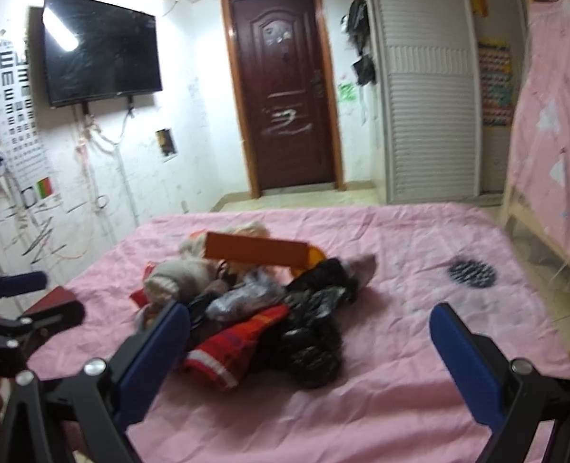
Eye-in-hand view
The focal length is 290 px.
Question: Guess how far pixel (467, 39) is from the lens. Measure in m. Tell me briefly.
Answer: About 1.44 m.

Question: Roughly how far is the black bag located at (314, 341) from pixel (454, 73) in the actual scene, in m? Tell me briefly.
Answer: Straight line: 2.17 m.

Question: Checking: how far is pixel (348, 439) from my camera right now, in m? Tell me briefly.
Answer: Around 0.13 m.

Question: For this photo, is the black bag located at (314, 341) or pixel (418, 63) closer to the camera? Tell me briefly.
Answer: The black bag located at (314, 341).

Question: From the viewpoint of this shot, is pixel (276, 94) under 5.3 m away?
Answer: yes

